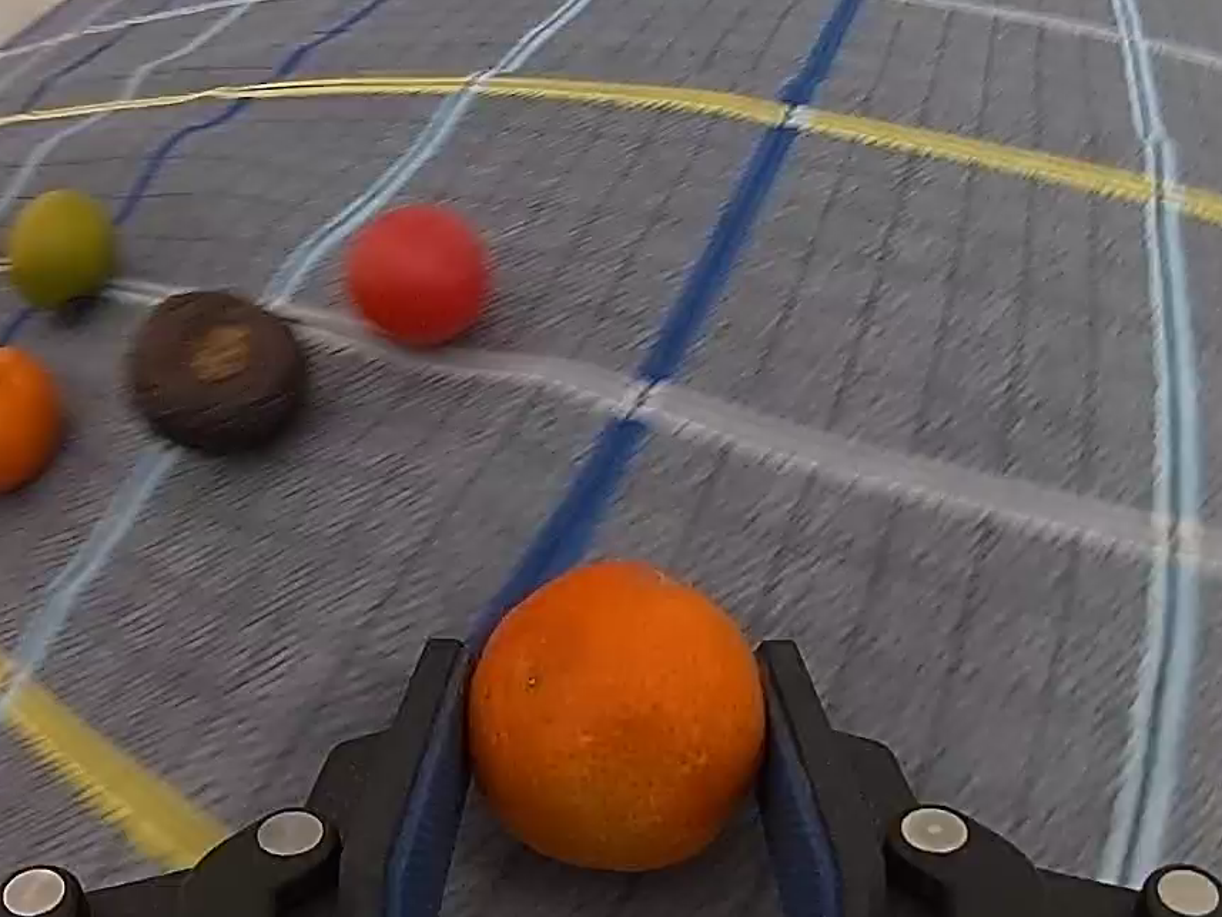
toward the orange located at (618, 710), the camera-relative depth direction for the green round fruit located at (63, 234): closer
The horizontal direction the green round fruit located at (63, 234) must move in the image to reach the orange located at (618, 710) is right.
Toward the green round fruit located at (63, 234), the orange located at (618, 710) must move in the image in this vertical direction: up.
